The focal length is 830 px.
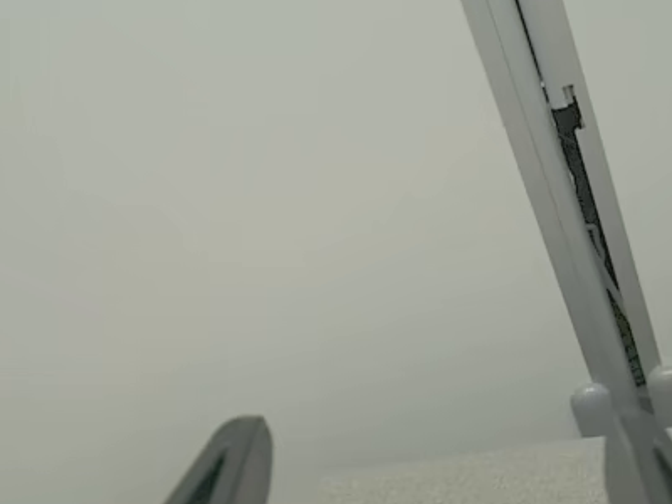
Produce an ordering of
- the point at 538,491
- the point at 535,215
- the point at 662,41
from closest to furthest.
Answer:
the point at 538,491
the point at 662,41
the point at 535,215

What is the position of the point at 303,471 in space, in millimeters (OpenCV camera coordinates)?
(-36, 237, 880)

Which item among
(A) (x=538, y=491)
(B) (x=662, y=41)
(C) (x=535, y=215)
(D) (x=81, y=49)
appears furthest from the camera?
(D) (x=81, y=49)

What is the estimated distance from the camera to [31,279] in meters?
0.898

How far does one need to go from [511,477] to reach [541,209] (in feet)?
0.948

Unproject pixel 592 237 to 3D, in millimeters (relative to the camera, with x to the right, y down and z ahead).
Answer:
(216, -13, 688)

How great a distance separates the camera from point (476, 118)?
0.668 metres

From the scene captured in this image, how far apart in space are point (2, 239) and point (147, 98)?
0.805ft

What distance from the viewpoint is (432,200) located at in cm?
70.9

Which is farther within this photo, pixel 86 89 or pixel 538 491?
pixel 86 89

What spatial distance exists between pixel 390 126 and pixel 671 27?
226 mm

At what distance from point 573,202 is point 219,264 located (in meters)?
0.338

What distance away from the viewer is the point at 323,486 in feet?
1.751

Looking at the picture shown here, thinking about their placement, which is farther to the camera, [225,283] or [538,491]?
[225,283]

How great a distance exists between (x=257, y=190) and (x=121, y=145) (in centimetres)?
13.3

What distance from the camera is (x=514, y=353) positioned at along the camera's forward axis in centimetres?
73.8

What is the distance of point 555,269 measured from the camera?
2.281 ft

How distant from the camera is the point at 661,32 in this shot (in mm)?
598

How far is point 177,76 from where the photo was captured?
2.438ft

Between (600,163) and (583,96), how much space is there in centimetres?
5.4

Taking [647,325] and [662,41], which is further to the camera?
[647,325]

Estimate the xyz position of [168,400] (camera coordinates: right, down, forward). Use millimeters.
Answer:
(-180, 162, 906)

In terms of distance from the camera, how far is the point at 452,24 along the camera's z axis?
64.6cm
